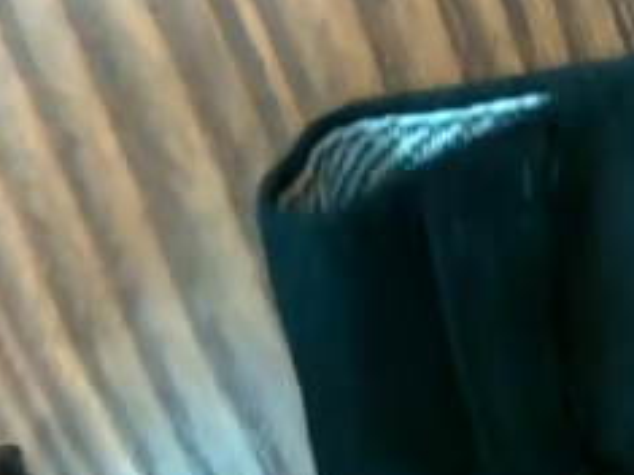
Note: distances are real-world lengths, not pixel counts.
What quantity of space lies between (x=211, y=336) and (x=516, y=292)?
1.41 inches

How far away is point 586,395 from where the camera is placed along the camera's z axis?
4.08 inches

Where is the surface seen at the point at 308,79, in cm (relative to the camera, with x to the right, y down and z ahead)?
(-0.1, -1.6, 9.1)

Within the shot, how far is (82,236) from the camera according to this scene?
100 mm

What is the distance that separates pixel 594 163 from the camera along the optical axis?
92 mm

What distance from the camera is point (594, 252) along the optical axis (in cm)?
9.6

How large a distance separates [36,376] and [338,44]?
0.183 ft

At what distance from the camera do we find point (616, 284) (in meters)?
0.10

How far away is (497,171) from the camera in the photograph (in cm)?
9.2

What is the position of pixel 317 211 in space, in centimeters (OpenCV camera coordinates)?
(0.0, -0.3, 9.4)

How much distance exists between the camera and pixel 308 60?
90mm

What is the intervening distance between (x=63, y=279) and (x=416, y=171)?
0.04 m

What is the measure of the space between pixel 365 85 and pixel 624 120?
2.7cm

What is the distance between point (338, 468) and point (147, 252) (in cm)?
3.5

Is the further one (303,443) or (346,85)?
(303,443)

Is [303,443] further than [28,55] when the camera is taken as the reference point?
Yes

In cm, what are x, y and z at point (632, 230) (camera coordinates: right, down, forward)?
(3.4, -0.1, 9.5)

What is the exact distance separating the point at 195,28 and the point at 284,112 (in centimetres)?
1.3

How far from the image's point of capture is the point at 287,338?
0.341ft

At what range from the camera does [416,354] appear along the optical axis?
100 mm
